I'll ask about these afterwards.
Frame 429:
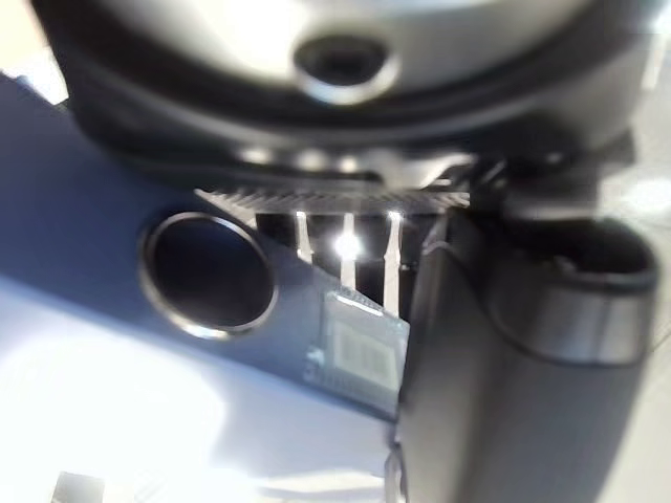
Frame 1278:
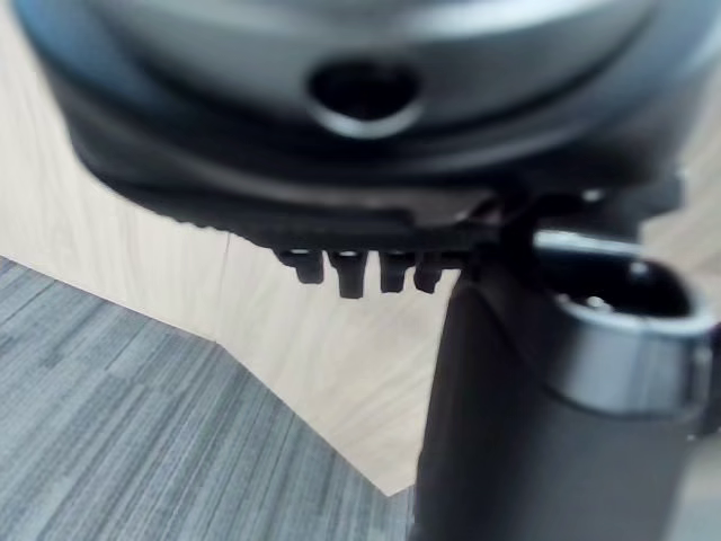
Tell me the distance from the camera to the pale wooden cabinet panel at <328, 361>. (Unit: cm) 57.3 cm
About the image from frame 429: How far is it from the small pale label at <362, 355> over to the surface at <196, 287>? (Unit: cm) 4.1 cm
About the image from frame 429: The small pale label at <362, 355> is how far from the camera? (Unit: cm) 7.7 cm
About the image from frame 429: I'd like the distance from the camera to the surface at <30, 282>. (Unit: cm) 4.2 cm
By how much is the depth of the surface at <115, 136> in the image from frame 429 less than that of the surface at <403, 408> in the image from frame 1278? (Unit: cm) 53.1 cm
